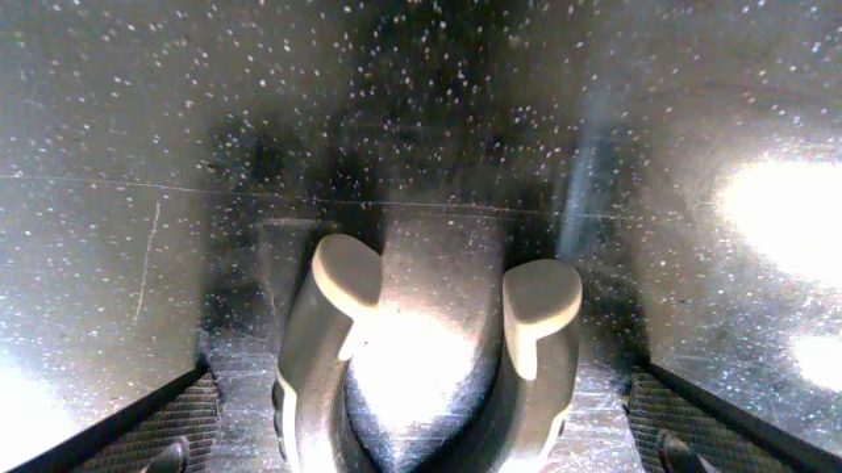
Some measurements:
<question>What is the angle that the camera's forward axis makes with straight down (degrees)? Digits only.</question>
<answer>30</answer>
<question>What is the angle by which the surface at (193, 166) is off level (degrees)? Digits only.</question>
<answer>0</answer>
